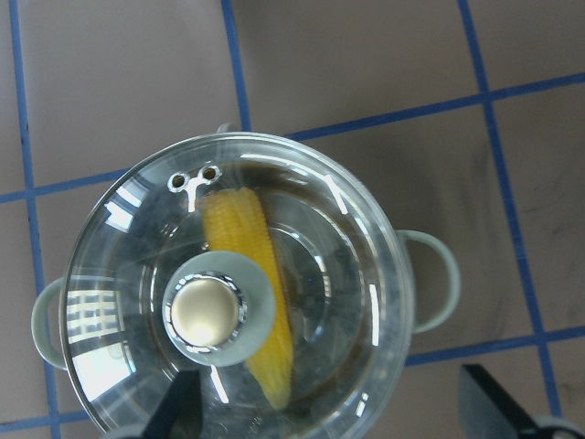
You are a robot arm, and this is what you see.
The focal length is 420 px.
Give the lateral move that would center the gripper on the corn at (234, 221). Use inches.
My estimate is 2.3 in left.
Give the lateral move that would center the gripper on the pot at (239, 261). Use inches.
My estimate is 1.8 in left.
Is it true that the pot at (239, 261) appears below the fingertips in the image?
No.
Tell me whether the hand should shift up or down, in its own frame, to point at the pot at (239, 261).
The gripper should go up.
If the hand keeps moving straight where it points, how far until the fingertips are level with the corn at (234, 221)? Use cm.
17.2 cm from the fingertips.
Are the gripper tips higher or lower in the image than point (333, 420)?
The gripper tips are higher in the image.
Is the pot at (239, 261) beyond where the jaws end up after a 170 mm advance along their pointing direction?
no
